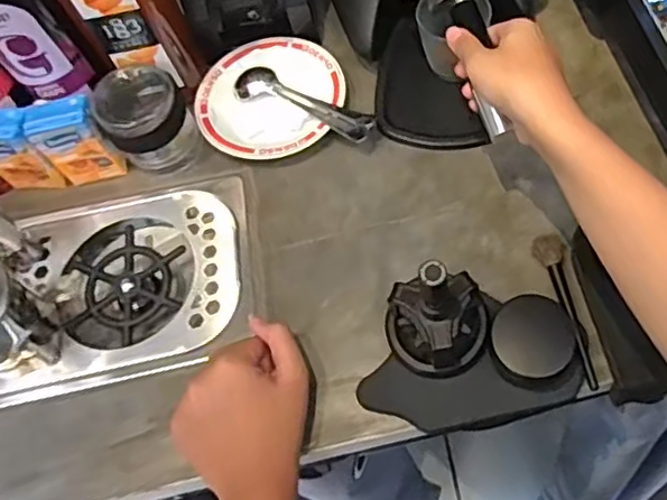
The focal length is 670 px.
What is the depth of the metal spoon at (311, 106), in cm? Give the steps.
Edges: (238, 77), (374, 130)
True size parallel to the image plane ≈ 14.0 cm
Size in the image = √((374 - 238)² + (130 - 77)²) = 146 px
Depth = focal length × true size / size in the image = 670 × 14.0 / 146 = 64.2 cm
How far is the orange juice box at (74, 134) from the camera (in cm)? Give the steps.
Edges: (47, 101), (96, 182)
True size parallel to the image plane ≈ 8.4 cm
Size in the image = √((96 - 47)² + (182 - 101)²) = 95 px
Depth = focal length × true size / size in the image = 670 × 8.4 / 95 = 59.2 cm
